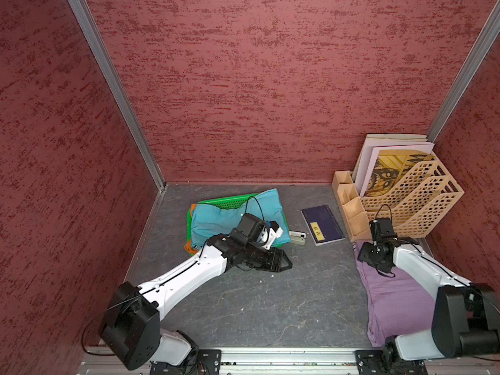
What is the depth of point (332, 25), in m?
0.753
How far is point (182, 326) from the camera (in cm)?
82.0
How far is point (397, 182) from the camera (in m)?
1.019
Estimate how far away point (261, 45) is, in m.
0.792
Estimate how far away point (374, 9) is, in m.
0.724
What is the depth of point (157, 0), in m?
0.713
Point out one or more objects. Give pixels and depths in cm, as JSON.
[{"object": "yellow patterned magazine", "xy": [390, 166], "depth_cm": 99.5}, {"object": "pale pink folder", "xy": [375, 143], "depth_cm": 99.4}]
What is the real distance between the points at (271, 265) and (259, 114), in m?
0.596
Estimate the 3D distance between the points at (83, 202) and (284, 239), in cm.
63.4
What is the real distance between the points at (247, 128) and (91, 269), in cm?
73.4
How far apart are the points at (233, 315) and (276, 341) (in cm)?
16.2
